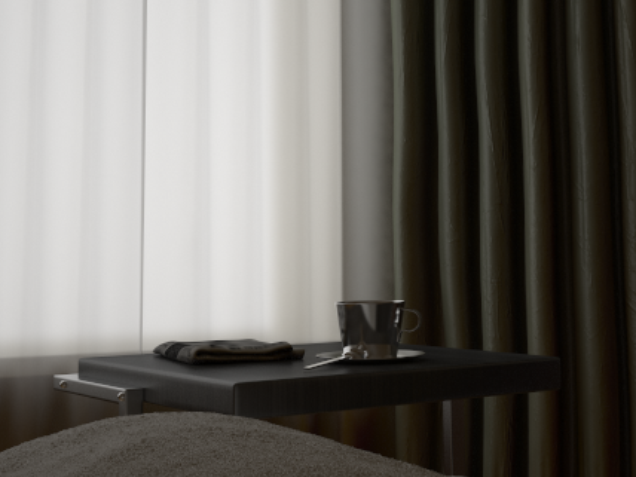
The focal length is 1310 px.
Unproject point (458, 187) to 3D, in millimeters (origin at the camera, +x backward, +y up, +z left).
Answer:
(-2717, 104, -291)

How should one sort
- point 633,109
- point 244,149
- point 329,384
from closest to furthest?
point 329,384, point 633,109, point 244,149

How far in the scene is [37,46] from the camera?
102 inches

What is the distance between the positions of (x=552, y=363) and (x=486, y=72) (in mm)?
995

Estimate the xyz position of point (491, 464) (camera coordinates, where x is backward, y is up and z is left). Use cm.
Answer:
(-266, -44, -35)

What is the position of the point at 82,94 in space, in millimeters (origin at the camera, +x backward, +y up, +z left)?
(-2633, 287, 464)

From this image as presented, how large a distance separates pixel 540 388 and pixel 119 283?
1.10 meters

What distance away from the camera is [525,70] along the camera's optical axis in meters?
2.63

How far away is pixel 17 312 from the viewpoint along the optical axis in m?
2.60

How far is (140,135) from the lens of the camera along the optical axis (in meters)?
2.65

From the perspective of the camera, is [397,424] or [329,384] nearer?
[329,384]

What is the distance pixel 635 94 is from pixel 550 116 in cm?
18

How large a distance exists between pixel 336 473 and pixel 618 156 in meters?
1.81

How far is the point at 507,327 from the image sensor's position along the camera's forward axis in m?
2.66

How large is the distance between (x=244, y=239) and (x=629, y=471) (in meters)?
0.90

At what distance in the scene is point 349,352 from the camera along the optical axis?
1.77m

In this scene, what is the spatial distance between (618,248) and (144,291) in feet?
3.14

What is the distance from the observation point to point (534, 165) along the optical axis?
261cm

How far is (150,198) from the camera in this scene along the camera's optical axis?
8.88ft

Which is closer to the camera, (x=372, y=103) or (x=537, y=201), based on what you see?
(x=537, y=201)

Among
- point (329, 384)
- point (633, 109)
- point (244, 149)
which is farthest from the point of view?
point (244, 149)

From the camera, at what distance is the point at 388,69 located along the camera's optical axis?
2880 millimetres
